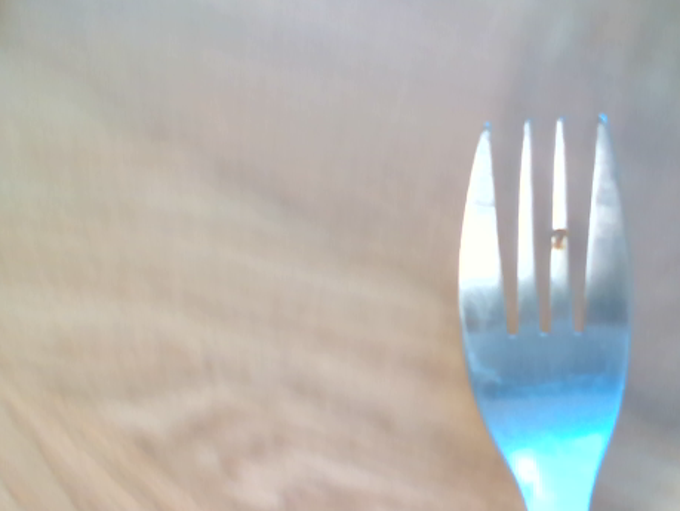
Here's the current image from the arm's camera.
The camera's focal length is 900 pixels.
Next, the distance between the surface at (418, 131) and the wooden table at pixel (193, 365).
6.3 centimetres.

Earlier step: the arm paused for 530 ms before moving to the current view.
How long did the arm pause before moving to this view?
530 ms

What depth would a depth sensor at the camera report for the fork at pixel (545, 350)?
16.2 centimetres.

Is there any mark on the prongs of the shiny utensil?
Yes, there is a small brown spot on one of the middle prongs.

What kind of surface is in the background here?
It looks like a light brown wooden surface, such as a tabletop.

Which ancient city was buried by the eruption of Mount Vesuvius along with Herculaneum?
Pompeii

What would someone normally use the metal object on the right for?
It is normally used for picking up food and eating it.

